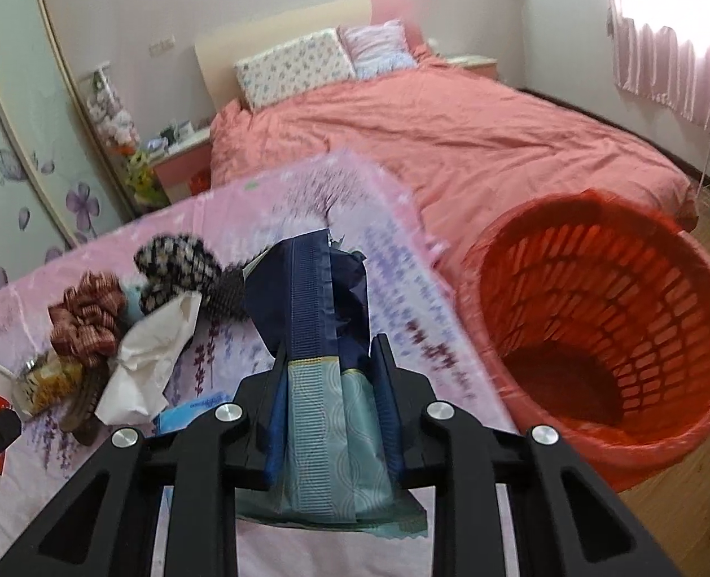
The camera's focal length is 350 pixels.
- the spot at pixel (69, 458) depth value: 176 millimeters
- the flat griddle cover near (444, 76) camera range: flat griddle cover not found
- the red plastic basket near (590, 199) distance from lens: 272 millimeters
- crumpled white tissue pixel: (150, 361)
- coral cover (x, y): (449, 136)
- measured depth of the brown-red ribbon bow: 196 millimeters
